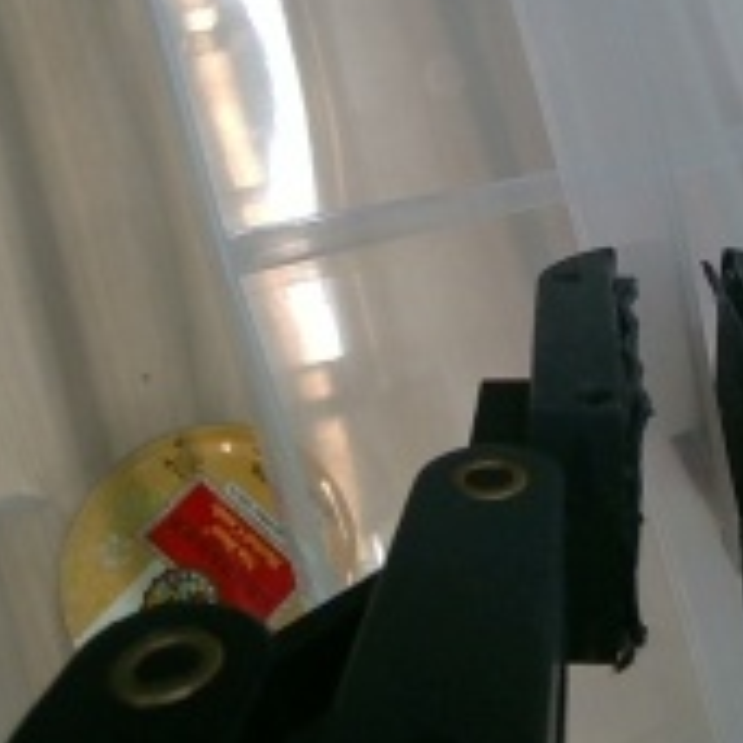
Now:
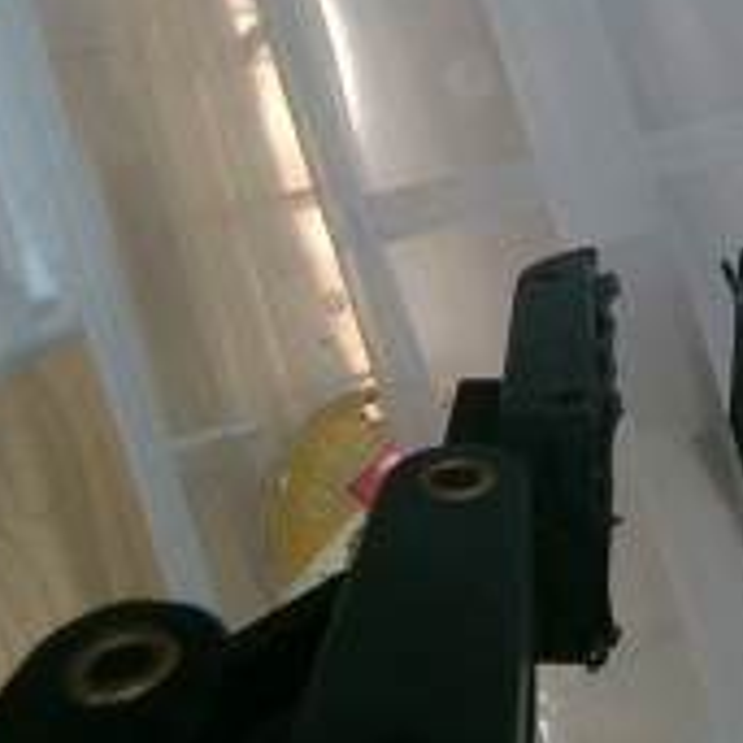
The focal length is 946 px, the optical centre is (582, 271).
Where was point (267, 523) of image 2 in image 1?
[62, 569]
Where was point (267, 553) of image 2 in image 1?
[57, 602]
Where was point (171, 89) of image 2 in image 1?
out of view
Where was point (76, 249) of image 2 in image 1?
out of view
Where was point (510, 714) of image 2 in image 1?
on the gripper
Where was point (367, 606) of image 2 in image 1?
on the gripper
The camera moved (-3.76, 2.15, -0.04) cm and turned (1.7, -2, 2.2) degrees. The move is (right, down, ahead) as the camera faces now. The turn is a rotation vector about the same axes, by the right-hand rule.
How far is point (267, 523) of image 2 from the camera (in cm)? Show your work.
Match in image 1: (62, 569)
Lens distortion: small
With the camera's turn undone = (62, 569) rotated by (-1.7, 2, -2.2) degrees = (111, 613)
Disparity in x = 111 - 267 = -156 px
Pixels from centre = 111 - 582 = -471 px
Depth = (focal length * move right - pixels from centre * move ahead) / disparity = (946 * (-3.76) - (-471) * (-0.04)) / (-156) = (-3556.96 - 18.84) / (-156) = -3575.8 / (-156) = 22.9 cm
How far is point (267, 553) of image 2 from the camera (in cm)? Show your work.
Match in image 1: (57, 602)
Lens distortion: small
With the camera's turn undone = (57, 602) rotated by (-1.7, 2, -2.2) degrees = (107, 647)
Disparity in x = 107 - 267 = -160 px
Pixels from centre = 107 - 582 = -475 px
Depth = (focal length * move right - pixels from centre * move ahead) / disparity = (946 * (-3.76) - (-475) * (-0.04)) / (-160) = (-3556.96 - 19) / (-160) = -3575.96 / (-160) = 22.3 cm
